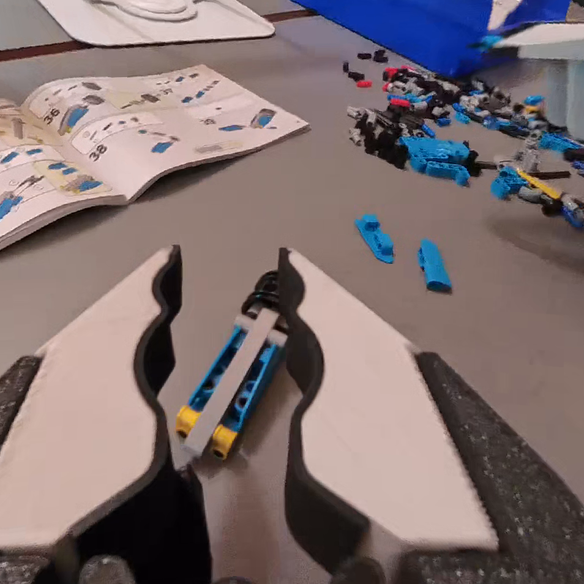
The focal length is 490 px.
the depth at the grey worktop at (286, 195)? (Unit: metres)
The estimated depth of the grey worktop at (286, 195) from the camera is 0.335 metres.

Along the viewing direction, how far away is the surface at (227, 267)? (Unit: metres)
The surface at (227, 267) appears at a camera distance of 0.272 metres.

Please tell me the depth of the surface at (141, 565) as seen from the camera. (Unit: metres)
The z-distance from the camera to the surface at (141, 565) is 0.160 metres.

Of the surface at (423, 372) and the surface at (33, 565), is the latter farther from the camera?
no

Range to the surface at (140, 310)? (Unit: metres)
The surface at (140, 310) has a depth from the camera of 0.102 metres.

